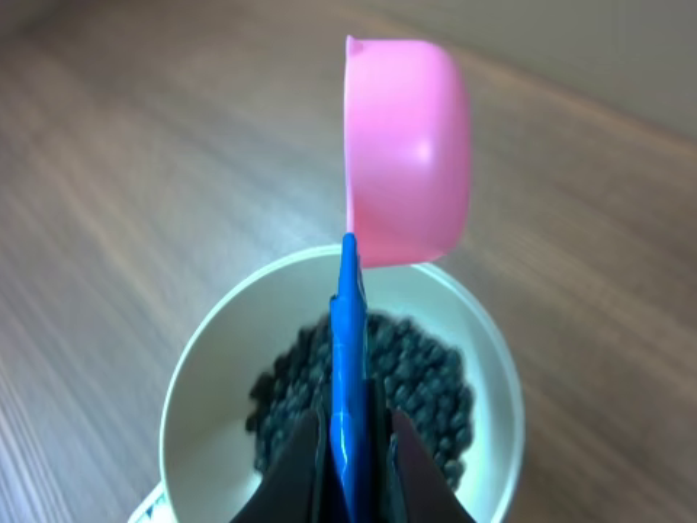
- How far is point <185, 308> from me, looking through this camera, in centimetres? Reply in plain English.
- Estimated at 38.3 centimetres.
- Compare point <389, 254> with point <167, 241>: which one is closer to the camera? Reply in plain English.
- Point <389, 254> is closer.
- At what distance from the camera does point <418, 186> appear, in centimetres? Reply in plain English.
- Roughly 13.0 centimetres.
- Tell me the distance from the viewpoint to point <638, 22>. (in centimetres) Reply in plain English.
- About 32.2 centimetres.
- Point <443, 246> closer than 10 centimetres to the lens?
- no
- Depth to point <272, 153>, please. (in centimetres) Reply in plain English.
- Close to 44.6 centimetres.
